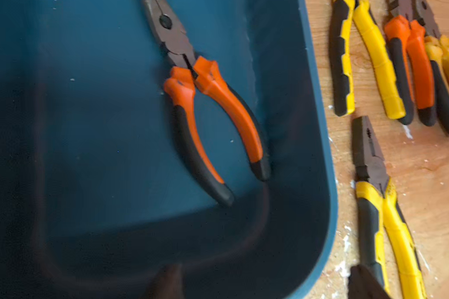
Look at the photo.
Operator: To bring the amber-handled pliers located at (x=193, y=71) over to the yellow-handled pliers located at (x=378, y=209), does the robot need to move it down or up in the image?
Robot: down
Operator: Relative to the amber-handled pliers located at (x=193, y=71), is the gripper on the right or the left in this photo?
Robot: right
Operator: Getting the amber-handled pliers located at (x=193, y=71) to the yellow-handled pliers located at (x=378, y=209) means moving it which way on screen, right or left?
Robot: right
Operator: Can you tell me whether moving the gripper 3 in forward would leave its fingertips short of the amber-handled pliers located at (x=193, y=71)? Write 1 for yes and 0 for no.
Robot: 1
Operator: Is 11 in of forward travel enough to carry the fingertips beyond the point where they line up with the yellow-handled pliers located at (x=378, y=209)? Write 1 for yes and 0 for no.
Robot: 1
